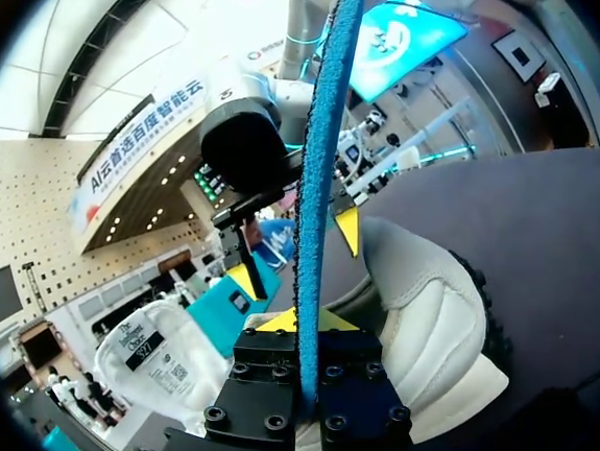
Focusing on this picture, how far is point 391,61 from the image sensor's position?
1049 millimetres

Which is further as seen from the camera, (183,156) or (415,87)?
(183,156)

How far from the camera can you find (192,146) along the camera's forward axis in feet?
20.725

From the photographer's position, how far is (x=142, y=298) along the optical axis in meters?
4.894

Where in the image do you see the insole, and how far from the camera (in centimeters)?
[320, 166], 5.3 centimeters

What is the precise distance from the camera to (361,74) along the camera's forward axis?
117.3cm

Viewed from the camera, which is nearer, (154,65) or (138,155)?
(154,65)

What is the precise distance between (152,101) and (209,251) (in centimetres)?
561.3

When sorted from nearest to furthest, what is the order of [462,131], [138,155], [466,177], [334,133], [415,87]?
[334,133], [466,177], [462,131], [415,87], [138,155]

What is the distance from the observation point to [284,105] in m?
0.316

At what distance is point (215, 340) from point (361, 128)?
2932 millimetres

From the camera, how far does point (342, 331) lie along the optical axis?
0.280 ft

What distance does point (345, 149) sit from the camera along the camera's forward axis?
2.756 metres

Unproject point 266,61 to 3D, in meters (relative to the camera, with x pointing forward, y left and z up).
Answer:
(5.443, 1.095, 5.111)

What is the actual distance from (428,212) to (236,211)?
334mm

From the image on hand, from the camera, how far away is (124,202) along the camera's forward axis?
17.529ft

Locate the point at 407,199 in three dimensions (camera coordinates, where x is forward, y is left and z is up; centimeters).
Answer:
(52.0, -27.7, 6.6)

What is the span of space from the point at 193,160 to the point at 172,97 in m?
2.378
